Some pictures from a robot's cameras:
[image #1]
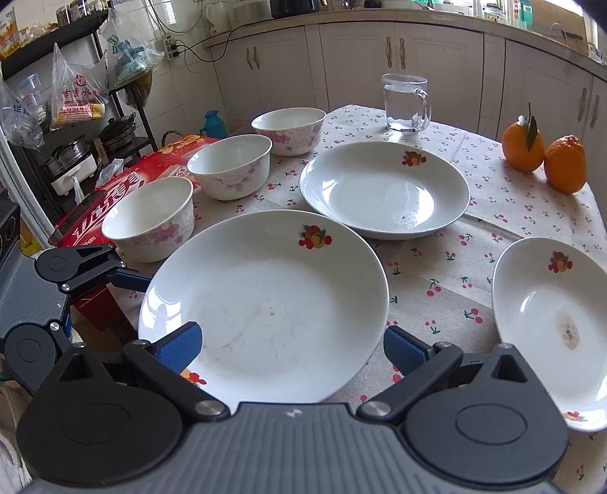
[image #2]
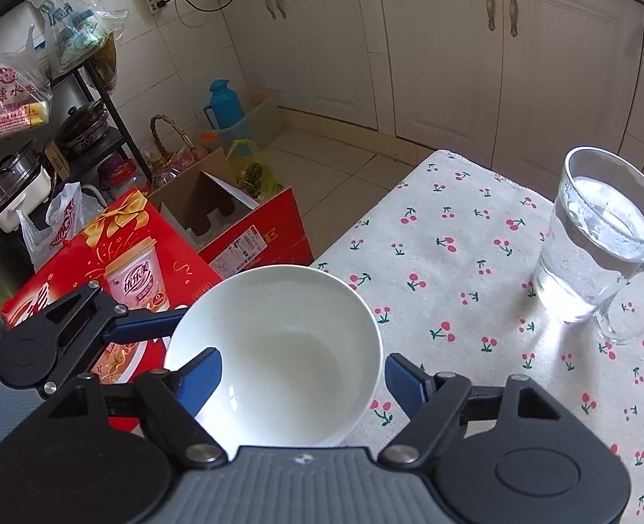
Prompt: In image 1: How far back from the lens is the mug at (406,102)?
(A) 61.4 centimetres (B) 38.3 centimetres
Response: (B) 38.3 centimetres

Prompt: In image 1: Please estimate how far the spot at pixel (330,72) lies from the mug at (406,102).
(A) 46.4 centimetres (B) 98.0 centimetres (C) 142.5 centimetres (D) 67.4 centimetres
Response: (B) 98.0 centimetres

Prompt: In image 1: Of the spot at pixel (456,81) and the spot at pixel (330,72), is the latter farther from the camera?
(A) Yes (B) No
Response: (A) Yes

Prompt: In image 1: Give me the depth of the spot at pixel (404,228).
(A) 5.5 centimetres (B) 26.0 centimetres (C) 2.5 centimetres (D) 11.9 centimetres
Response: (B) 26.0 centimetres

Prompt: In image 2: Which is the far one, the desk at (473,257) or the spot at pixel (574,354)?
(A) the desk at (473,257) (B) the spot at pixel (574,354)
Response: (A) the desk at (473,257)

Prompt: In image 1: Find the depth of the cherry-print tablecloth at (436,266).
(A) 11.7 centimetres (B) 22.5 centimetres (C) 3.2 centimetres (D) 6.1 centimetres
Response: (B) 22.5 centimetres

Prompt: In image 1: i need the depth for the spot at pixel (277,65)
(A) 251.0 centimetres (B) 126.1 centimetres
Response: (B) 126.1 centimetres

